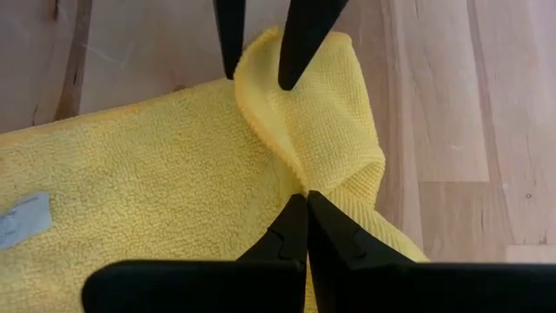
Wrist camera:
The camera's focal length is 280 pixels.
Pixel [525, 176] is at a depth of 6.3 in.
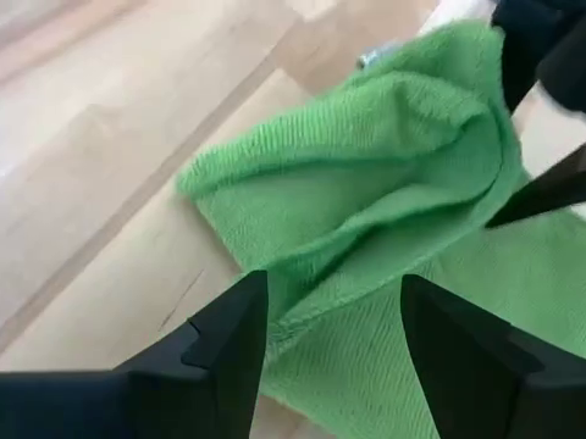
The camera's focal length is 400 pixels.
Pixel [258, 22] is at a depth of 7.9 in.
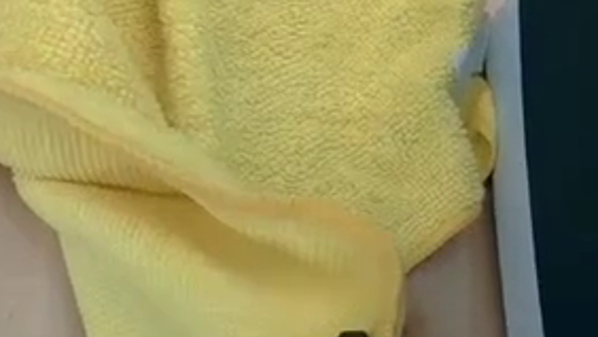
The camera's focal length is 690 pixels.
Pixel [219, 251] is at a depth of 6.8 in.
